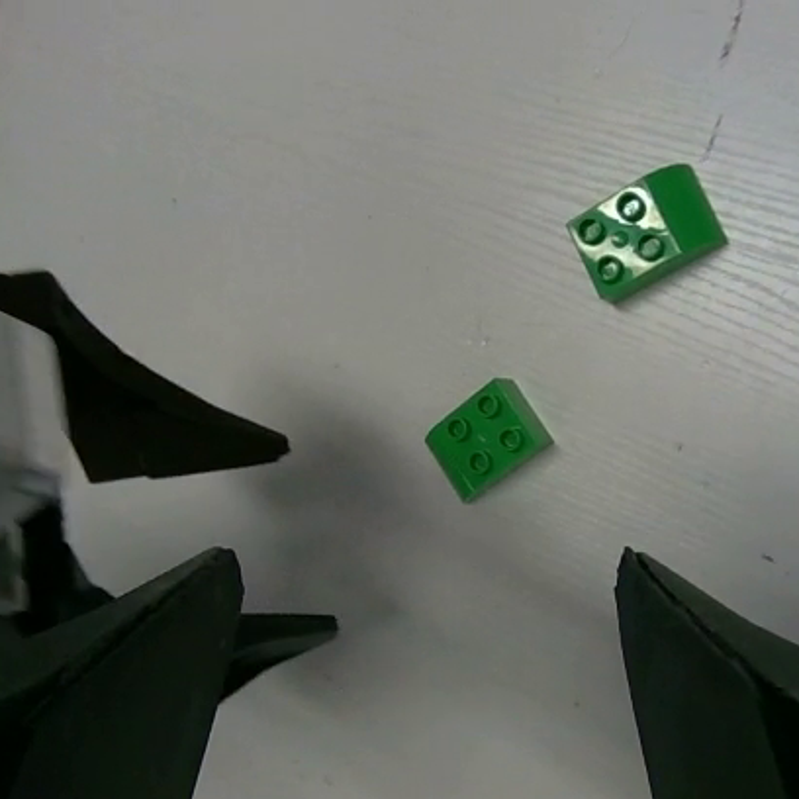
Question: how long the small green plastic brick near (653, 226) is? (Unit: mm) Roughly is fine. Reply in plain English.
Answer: Somewhere around 48 mm.

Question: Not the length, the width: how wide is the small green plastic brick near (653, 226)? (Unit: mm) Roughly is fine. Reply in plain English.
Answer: I'd say 34 mm.

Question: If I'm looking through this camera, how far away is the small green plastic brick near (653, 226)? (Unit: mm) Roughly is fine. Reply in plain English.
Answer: Estimated at 272 mm.

